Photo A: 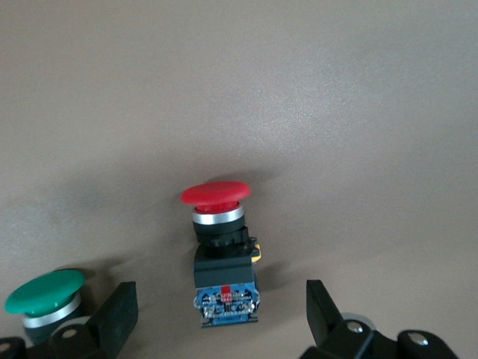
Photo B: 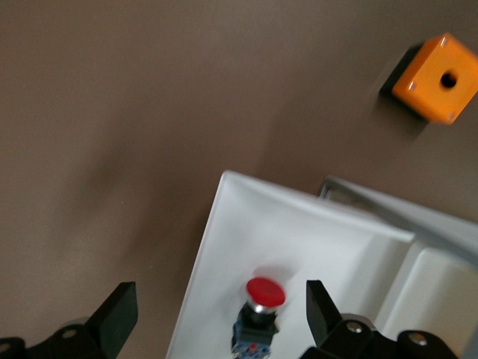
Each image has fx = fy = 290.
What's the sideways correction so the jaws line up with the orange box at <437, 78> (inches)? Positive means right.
9.7
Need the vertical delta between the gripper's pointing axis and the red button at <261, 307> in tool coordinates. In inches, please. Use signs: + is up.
-2.8
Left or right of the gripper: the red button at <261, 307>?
right
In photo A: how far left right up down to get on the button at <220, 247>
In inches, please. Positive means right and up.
0.0, 0.8
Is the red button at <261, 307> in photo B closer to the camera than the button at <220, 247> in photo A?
nope
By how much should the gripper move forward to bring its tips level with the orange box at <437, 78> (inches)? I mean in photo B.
7.7
